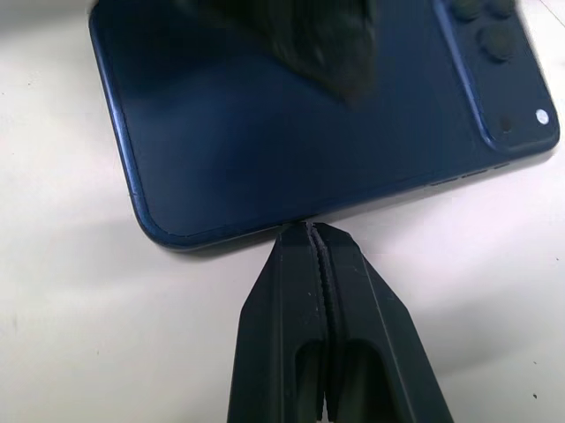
The z-distance from the camera to point (x=146, y=181) is 9.3 cm.
Taking depth into account, point (x=493, y=42) and point (x=146, y=181) are 12.2 cm apart.
Measured from the camera, point (x=481, y=262) is 11.0 cm away.
When point (x=493, y=42) and point (x=274, y=298) are compared by distance to the camera, the closer is point (x=274, y=298).
The depth of point (x=159, y=321) is 9.3 cm.
Point (x=77, y=293) has a depth from the camera of 9.3 cm.
The distance between the camera and point (x=324, y=219) comes out to 10.2 cm.
